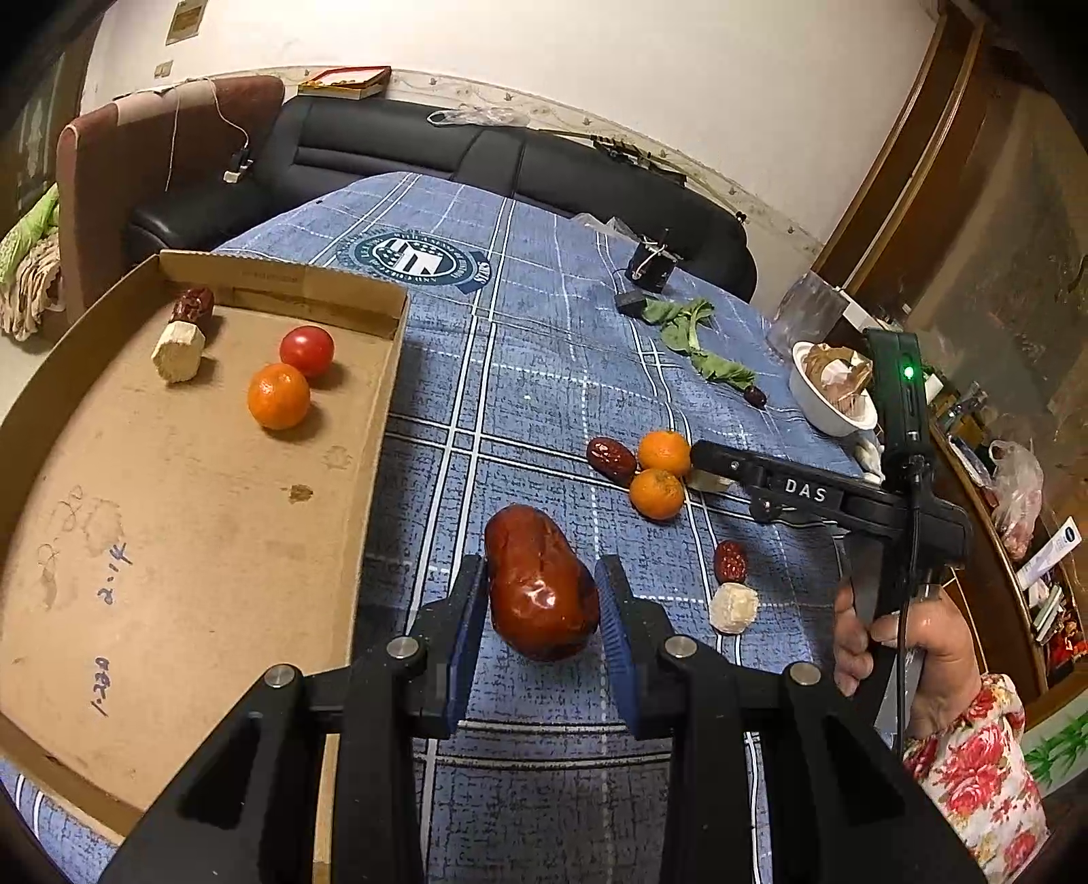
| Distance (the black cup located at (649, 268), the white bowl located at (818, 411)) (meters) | 0.277 |
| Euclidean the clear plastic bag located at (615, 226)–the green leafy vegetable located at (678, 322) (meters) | 0.700 |
